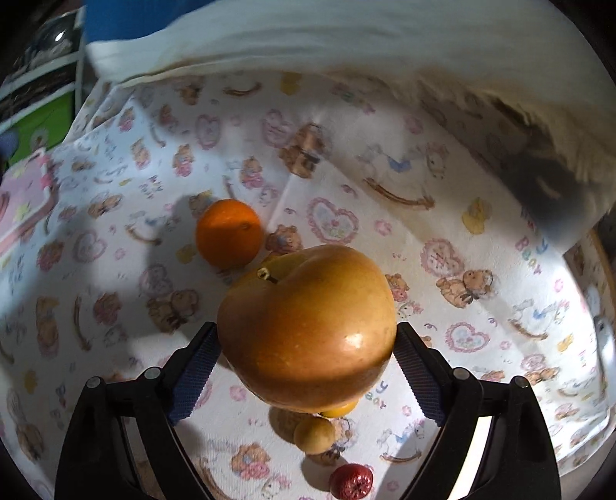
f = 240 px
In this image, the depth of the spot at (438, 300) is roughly 139mm.
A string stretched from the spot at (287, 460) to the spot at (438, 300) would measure 141mm.
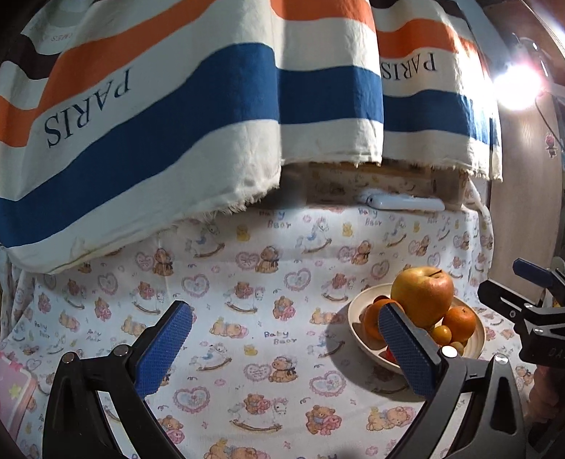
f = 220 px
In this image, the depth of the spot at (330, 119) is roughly 213mm.
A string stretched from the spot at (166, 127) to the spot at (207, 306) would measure 216mm.
